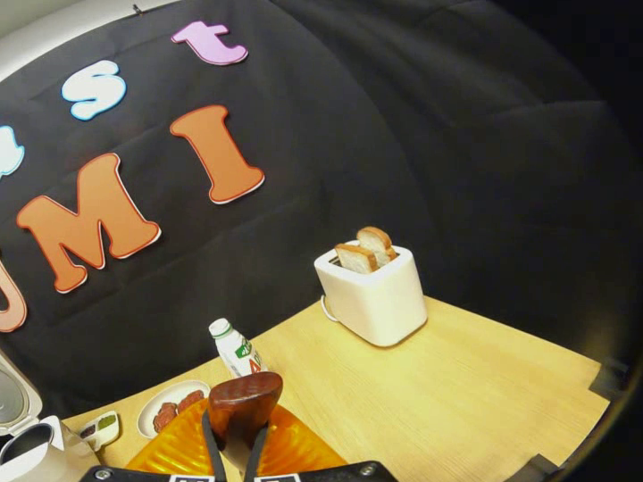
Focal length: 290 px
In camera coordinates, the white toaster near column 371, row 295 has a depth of 44.1 cm.
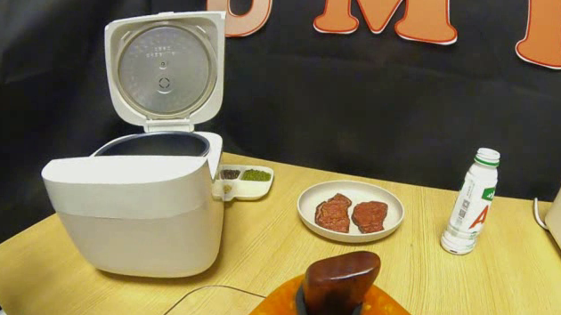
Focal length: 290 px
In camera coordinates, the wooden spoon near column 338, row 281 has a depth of 9.7 cm.
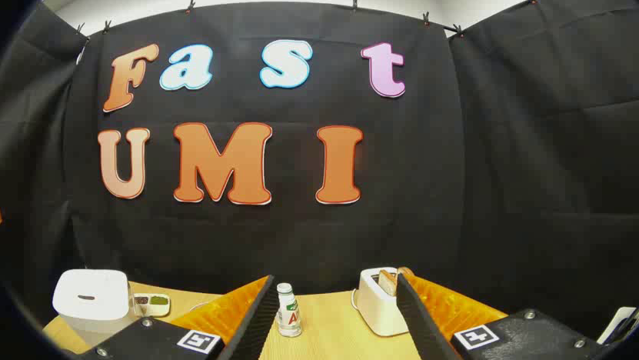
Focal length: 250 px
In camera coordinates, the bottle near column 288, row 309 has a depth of 54.6 cm.
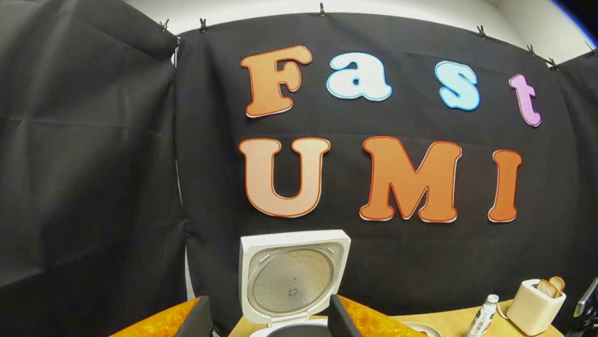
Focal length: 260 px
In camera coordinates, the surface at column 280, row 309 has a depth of 48.5 cm.
